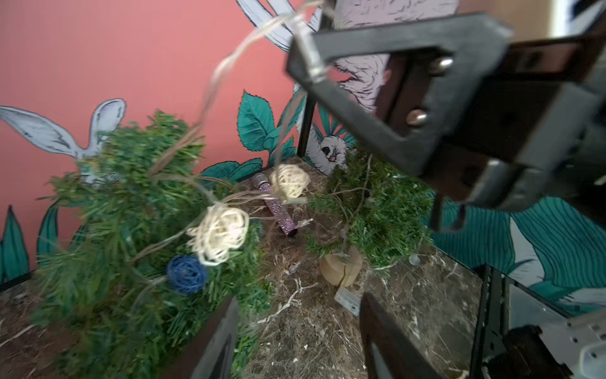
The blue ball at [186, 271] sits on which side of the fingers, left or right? Left.
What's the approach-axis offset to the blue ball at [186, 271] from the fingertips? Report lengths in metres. 0.048 metres.
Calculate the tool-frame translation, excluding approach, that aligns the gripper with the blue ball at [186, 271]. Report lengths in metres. Left: 0.080 metres, down: 0.034 metres.
